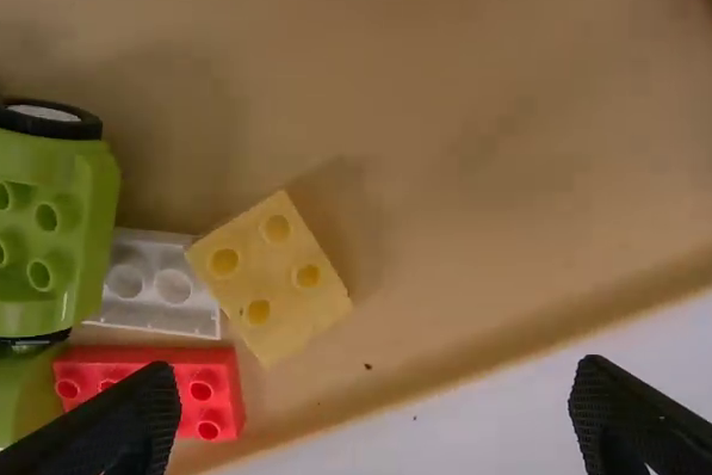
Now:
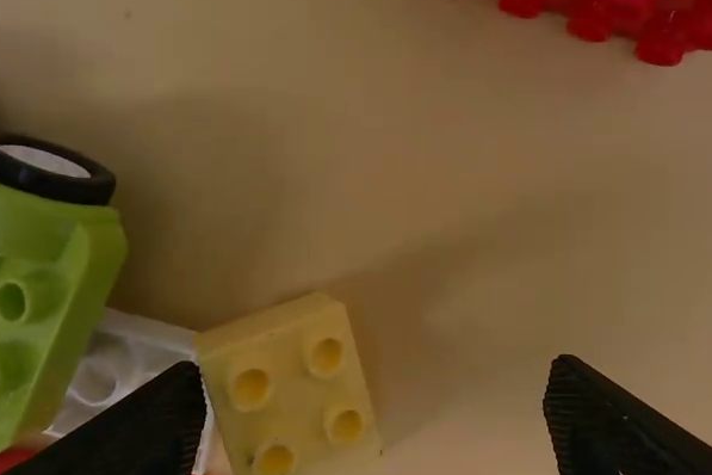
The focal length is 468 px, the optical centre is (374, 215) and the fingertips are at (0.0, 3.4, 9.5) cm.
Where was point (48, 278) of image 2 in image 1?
[69, 198]
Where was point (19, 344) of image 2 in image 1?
[61, 249]
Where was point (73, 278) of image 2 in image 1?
[84, 195]
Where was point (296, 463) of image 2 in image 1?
[273, 307]
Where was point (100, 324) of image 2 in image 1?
[118, 238]
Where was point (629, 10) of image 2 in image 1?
out of view
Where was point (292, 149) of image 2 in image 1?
[238, 79]
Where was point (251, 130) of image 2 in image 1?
[202, 68]
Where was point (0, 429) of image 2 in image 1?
[64, 313]
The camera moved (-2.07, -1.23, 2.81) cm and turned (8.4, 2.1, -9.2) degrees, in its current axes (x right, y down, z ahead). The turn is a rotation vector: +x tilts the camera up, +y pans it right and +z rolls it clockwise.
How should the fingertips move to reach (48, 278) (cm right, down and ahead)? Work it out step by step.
In image 1: (69, 198)
Lens distortion: small
Corrected for the turn = (69, 198) rotated by (-8.4, -2.1, 9.2) degrees = (46, 216)
Shift in y = 216 - 278 = -62 px
Pixels from centre = 216 - 215 = 1 px
Depth = (focal length * move down - pixels from centre * move ahead) / shift = (468 * (-1.23) - 1 * 2.81) / (-62) = (-575.64 - 2.81) / (-62) = -578.45 / (-62) = 9.3 cm
Right of the camera = (x - centre x) * depth / focal length = (48 - 374) * 9.3 / 468 = -6.5 cm
Down from the camera = (y - centre y) * depth / focal length = (278 - 215) * 9.3 / 468 = 1.3 cm
Offset = (right, down, depth) - fingertips = (-6.5, 1.3, 9.3) - (0.0, 3.4, 9.5) = (-6.5, -2.1, -0.2) cm
Between the fingers? no
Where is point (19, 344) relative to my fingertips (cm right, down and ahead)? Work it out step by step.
In image 1: (61, 249)
Lens distortion: small
Corrected for the turn = (61, 249) rotated by (-8.4, -2.1, 9.2) degrees = (24, 266)
Shift in y = 266 - 344 = -78 px
Pixels from centre = 266 - 215 = 51 px
Depth = (focal length * move down - pixels from centre * move ahead) / shift = (468 * (-1.23) - 51 * 2.81) / (-78) = (-575.64 - 143.31) / (-78) = -718.95 / (-78) = 9.2 cm
Right of the camera = (x - centre x) * depth / focal length = (19 - 374) * 9.2 / 468 = -7.0 cm
Down from the camera = (y - centre y) * depth / focal length = (344 - 215) * 9.2 / 468 = 2.5 cm
Offset = (right, down, depth) - fingertips = (-7.0, 2.5, 9.2) - (0.0, 3.4, 9.5) = (-7.0, -0.9, -0.3) cm
Between the fingers? no
